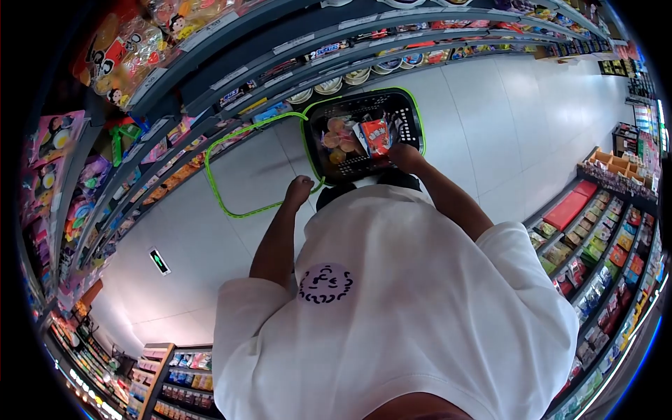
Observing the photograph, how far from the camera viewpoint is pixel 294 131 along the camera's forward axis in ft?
3.986

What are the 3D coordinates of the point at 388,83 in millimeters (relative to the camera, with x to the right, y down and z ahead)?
(254, -744, 1133)

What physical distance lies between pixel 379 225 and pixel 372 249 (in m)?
0.061

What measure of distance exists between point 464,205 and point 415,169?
169 mm

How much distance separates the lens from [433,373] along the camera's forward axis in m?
0.131

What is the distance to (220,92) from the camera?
42.1cm

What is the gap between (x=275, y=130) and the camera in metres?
1.147

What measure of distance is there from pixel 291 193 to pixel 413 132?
0.676 meters

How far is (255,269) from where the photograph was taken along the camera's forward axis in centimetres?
38.9

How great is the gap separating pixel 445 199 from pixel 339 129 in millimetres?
801

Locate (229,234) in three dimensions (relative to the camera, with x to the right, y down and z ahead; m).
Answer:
(-0.815, 0.189, 1.340)

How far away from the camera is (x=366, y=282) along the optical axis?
0.812ft

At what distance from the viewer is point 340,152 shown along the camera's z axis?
113.9cm

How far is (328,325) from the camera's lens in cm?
20.2

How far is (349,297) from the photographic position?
9.18 inches

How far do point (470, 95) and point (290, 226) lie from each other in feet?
4.768

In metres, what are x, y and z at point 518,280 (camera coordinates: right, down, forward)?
(0.190, 0.081, 0.171)
